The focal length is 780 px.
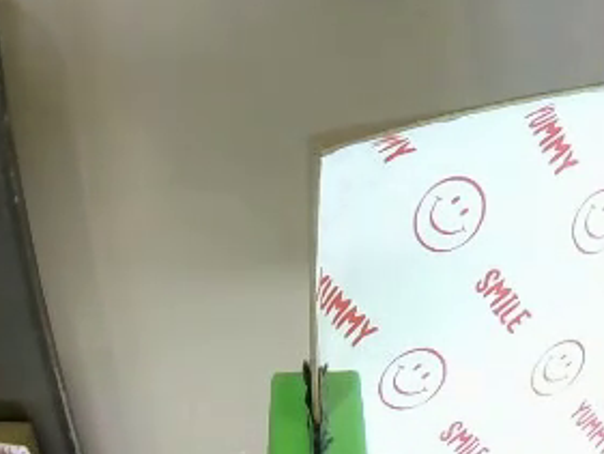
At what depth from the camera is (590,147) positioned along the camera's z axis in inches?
5.98

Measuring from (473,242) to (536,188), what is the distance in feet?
0.055

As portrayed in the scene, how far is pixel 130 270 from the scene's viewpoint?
1.155 feet

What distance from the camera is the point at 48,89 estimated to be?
31.7 cm

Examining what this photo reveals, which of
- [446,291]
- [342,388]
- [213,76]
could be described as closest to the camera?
[342,388]

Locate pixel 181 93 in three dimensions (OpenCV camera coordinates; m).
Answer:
(-0.051, -0.055, 0.320)

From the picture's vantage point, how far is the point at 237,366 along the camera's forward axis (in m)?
0.375

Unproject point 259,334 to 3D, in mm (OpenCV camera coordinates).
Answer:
(-21, 51, 368)

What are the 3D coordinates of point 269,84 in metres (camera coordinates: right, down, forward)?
(-0.014, -0.059, 0.319)

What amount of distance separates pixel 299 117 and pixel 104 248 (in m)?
0.108

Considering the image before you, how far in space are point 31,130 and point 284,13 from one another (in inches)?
4.78

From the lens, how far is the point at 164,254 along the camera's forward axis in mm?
349

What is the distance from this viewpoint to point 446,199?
149 millimetres

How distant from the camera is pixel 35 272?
347 millimetres

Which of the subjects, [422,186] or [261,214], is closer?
[422,186]

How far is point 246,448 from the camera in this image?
1.298ft

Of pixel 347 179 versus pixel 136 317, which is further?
pixel 136 317

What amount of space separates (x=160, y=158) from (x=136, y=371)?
0.367 feet

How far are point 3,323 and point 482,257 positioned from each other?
27.6cm

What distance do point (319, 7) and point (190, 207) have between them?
0.340ft

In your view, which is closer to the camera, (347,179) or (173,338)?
(347,179)

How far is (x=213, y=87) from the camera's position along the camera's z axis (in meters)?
0.319

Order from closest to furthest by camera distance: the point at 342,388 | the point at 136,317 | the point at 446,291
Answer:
the point at 342,388
the point at 446,291
the point at 136,317
